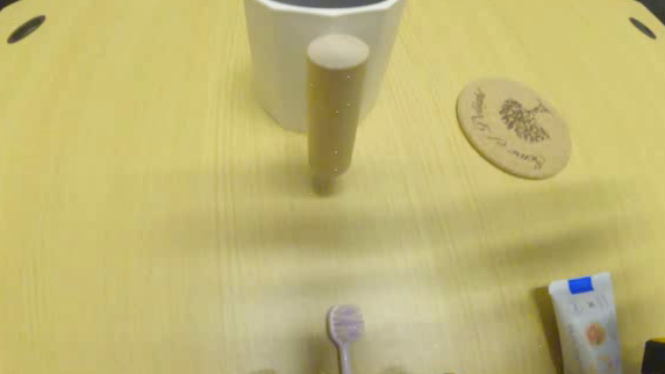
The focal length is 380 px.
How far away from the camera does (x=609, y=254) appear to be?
203 millimetres

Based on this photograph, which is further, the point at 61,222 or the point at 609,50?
the point at 609,50

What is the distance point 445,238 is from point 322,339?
0.303ft

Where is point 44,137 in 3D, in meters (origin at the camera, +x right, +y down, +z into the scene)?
(-0.219, -0.052, 0.221)

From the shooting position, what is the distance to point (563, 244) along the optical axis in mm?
204

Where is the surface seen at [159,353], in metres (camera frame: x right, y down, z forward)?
(-0.089, 0.093, 0.156)

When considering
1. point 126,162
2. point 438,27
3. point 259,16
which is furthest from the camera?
point 438,27

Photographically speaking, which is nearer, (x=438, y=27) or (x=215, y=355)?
(x=215, y=355)

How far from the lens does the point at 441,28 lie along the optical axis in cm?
29.9

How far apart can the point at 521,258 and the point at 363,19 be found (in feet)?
0.56

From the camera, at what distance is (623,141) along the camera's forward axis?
0.26 metres

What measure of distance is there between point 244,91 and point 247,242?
122 mm

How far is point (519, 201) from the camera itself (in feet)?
0.71

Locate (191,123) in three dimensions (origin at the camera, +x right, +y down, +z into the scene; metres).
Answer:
(-0.091, -0.049, 0.227)

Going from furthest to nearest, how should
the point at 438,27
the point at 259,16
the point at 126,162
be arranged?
the point at 438,27 → the point at 126,162 → the point at 259,16

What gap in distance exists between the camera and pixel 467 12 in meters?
0.32

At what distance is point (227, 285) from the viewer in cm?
17.8

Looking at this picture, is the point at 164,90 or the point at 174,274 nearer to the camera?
the point at 174,274

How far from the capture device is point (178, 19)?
0.29 m

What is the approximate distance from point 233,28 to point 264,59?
0.428ft

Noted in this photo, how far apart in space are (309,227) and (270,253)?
2.7cm

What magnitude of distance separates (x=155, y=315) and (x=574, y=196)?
0.912 ft

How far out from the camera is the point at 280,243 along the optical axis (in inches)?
7.54
